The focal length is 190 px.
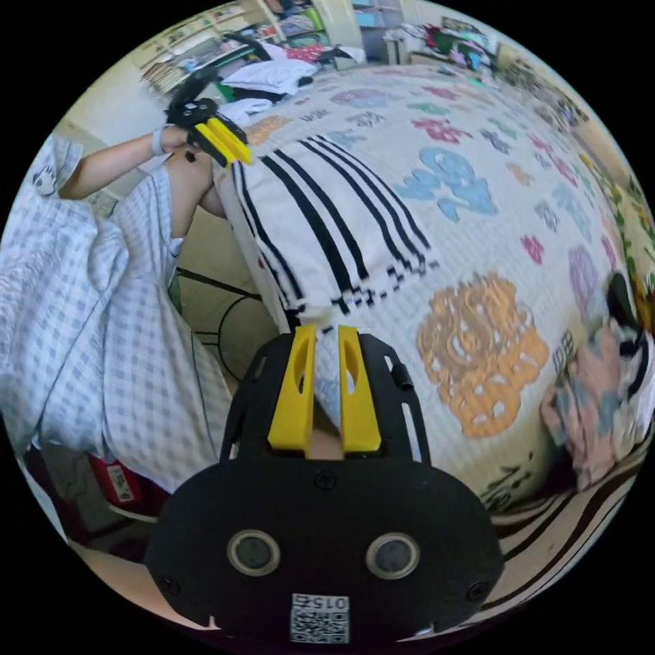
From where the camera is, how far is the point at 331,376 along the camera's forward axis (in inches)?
8.91

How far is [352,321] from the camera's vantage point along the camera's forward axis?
20.9 cm

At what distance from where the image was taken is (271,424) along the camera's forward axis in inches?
2.54

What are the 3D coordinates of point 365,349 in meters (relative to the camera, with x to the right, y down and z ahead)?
(0.019, 0.009, 0.098)

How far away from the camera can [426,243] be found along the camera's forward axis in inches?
7.61

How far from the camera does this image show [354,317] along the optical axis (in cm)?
20.9

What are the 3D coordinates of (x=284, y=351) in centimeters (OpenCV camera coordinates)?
(-2.3, 0.9, 9.7)

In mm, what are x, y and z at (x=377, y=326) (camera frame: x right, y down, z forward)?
(52, -7, 201)

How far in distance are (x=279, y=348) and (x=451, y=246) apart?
222mm

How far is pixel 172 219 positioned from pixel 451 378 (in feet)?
1.795

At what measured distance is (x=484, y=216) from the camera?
177mm

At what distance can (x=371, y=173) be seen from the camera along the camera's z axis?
21.4 centimetres

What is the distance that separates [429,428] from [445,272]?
6.82 inches

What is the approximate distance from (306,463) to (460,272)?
0.232 meters

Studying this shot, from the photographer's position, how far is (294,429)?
0.063m

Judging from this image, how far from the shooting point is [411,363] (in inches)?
7.41

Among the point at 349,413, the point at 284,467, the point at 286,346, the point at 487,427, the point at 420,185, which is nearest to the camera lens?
the point at 284,467

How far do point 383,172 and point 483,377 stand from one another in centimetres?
29.4

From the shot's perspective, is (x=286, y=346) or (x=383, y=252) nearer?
(x=286, y=346)

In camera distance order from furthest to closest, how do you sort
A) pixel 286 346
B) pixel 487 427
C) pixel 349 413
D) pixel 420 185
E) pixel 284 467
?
1. pixel 420 185
2. pixel 487 427
3. pixel 286 346
4. pixel 349 413
5. pixel 284 467

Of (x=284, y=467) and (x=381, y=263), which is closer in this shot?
(x=284, y=467)

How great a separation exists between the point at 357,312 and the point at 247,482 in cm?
18.6

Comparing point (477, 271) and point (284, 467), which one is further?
point (477, 271)
